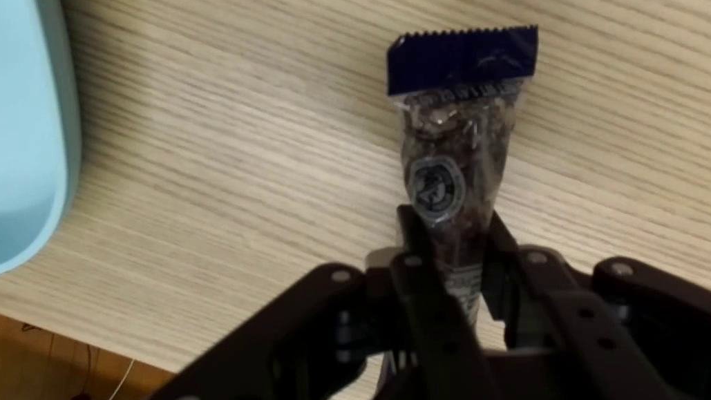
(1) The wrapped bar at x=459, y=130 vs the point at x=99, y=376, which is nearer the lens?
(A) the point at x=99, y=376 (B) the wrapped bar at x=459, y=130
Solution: (B) the wrapped bar at x=459, y=130
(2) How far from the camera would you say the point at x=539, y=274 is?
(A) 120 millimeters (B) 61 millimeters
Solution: (A) 120 millimeters
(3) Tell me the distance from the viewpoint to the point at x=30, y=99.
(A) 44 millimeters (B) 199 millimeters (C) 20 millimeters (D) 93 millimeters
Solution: (B) 199 millimeters
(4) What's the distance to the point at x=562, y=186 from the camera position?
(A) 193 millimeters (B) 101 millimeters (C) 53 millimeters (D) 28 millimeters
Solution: (A) 193 millimeters
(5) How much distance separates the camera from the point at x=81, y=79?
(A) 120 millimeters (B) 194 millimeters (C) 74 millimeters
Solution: (B) 194 millimeters
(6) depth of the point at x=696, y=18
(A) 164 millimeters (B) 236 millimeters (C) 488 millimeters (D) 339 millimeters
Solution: (A) 164 millimeters
